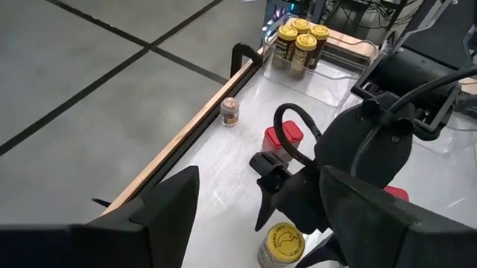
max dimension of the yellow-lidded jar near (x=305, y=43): 11.5 centimeters
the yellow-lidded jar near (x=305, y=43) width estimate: 4.8 centimeters
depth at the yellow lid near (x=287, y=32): 59.6 centimeters
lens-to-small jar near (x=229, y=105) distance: 51.5 centimeters
